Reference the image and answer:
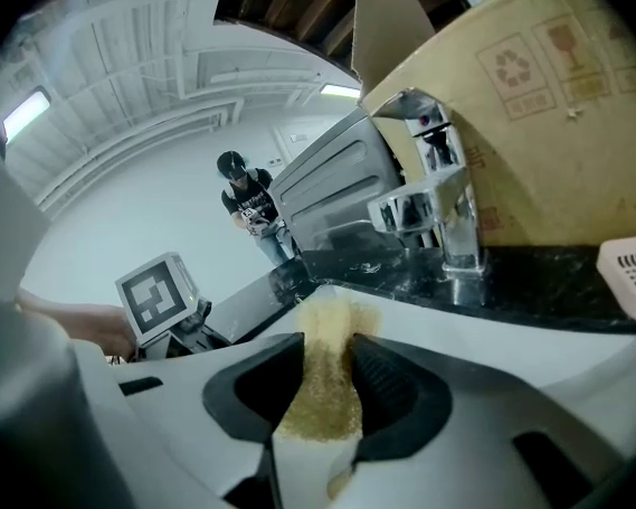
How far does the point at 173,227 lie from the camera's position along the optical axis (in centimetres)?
152.6

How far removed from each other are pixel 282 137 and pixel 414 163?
2615mm

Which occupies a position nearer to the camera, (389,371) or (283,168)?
(389,371)

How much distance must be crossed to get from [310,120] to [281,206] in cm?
260.3

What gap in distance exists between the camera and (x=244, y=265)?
1.925 m

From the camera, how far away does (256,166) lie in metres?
2.015

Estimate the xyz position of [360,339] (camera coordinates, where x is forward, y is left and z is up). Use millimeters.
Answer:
(87, -23, -48)

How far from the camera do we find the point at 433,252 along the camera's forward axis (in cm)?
21.2

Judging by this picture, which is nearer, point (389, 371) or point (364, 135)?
point (389, 371)

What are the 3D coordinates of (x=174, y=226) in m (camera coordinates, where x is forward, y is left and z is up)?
(1.530, 1.556, 0.300)

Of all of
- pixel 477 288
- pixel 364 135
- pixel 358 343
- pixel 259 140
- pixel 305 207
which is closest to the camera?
pixel 358 343

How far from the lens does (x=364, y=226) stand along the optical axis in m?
0.458

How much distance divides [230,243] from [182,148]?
131.4 cm

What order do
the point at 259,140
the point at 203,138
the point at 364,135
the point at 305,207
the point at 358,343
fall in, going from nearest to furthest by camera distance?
the point at 358,343 → the point at 364,135 → the point at 305,207 → the point at 203,138 → the point at 259,140

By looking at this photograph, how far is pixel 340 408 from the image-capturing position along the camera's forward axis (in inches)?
3.42

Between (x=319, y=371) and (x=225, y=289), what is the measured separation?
6.711 feet

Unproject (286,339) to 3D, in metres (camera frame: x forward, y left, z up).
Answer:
(0.090, 0.018, -0.048)

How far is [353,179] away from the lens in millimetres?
405

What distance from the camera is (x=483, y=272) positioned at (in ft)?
0.421

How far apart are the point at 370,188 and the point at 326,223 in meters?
0.196

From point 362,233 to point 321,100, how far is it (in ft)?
10.588

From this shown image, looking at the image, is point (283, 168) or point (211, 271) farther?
point (283, 168)

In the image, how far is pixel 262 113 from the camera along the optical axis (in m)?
1.964
